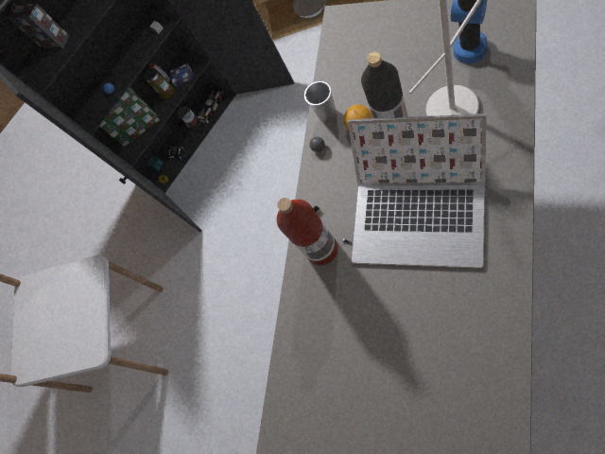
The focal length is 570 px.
Query: In the actual world, the spot at pixel (421,255) is how far from the bottle at pixel (383,88)?
Result: From the spot at pixel (421,255) to the bottle at pixel (383,88) it is 0.4 m.
Query: Depth of the laptop at pixel (420,191) from the viewer?
Result: From the lens, the laptop at pixel (420,191) is about 1.4 m away.
Query: Check which of the spot at pixel (474,252) and the spot at pixel (226,277) is farther from the camera.
Result: When the spot at pixel (474,252) and the spot at pixel (226,277) are compared by camera distance, the farther is the spot at pixel (226,277).
Query: Tell me how far it is between the cup at pixel (319,96) and the laptop at pixel (420,191).
Result: The estimated distance from the laptop at pixel (420,191) to the cup at pixel (319,96) is 0.4 m.
Query: between the cup at pixel (319,96) and the bottle at pixel (383,88) which is further from camera
Result: As for the cup at pixel (319,96) and the bottle at pixel (383,88), the farther away is the cup.
